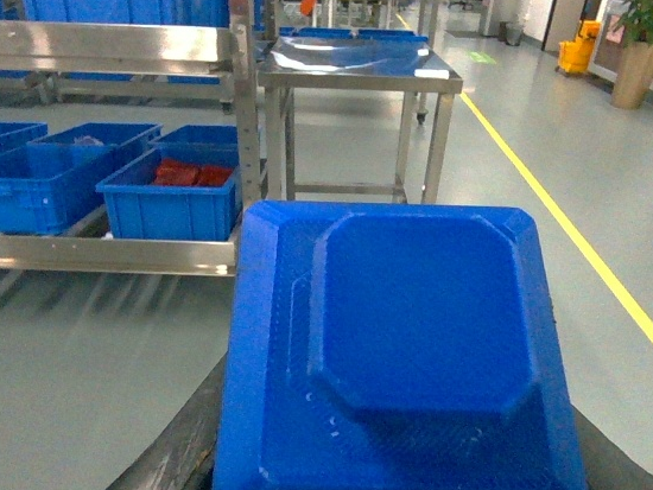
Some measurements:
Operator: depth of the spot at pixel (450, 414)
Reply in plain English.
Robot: Its depth is about 5.8 cm.
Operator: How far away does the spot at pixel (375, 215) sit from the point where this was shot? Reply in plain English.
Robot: Estimated at 6.8 cm.
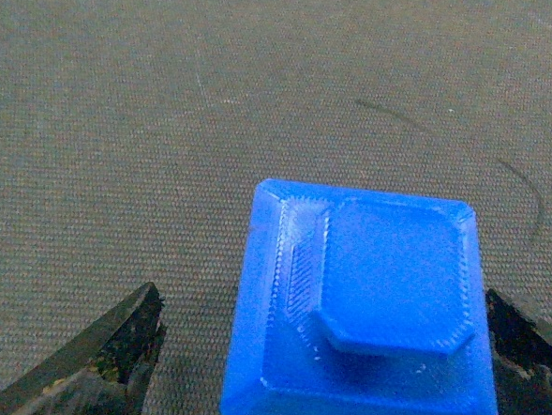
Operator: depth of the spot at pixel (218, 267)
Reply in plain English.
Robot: Its depth is about 13.1 cm.
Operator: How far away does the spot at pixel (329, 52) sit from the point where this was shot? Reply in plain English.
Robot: Estimated at 19.3 cm.
